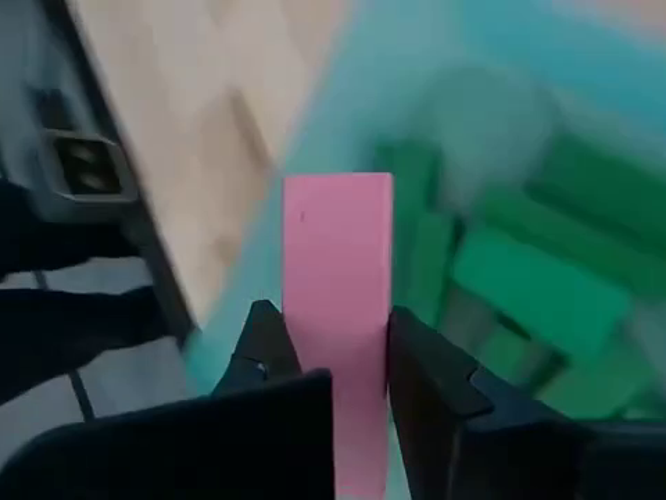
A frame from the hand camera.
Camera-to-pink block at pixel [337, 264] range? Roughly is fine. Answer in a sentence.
The estimated depth of the pink block at pixel [337, 264] from the camera is 10 cm.
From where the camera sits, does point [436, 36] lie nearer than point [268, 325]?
No.
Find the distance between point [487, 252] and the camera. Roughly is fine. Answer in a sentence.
In this image, the depth of point [487, 252] is roughly 18 cm.
